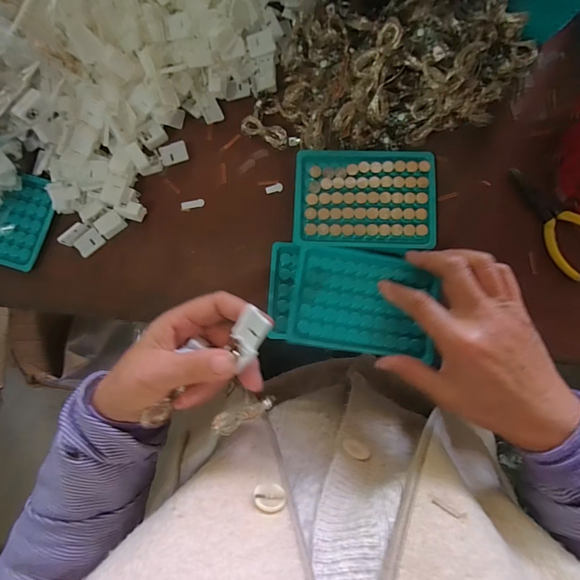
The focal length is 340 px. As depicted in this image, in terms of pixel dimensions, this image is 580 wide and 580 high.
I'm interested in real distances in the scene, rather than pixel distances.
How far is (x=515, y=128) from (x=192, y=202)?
0.344 meters

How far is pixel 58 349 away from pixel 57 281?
2.073 feet

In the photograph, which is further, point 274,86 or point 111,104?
point 274,86

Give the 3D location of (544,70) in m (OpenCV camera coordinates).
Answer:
(0.270, -0.233, 0.361)

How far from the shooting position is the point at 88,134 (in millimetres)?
326

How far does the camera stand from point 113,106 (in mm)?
318

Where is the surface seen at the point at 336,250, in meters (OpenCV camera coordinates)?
(0.044, -0.038, 0.322)

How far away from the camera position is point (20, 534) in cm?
27.8

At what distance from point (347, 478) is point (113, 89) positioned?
15.69 inches

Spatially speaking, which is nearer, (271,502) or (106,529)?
(271,502)

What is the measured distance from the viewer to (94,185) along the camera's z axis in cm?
34.1

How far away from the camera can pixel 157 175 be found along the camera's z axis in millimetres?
357

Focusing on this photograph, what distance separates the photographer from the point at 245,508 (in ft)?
0.737

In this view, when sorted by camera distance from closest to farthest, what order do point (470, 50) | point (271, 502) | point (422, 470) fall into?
point (271, 502)
point (422, 470)
point (470, 50)

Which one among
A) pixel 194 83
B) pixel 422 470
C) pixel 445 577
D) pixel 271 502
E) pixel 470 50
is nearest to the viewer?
pixel 445 577

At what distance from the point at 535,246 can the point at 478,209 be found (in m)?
0.065

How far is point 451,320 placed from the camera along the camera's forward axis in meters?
0.252

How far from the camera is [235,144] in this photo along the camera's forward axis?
0.359 m

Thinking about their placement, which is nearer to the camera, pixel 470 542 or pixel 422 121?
pixel 470 542

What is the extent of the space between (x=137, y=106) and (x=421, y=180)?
28.0cm

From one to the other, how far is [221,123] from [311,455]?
33.9cm

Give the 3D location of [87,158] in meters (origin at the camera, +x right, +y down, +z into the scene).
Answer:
(-0.199, -0.130, 0.335)

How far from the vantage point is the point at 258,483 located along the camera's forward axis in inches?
9.54
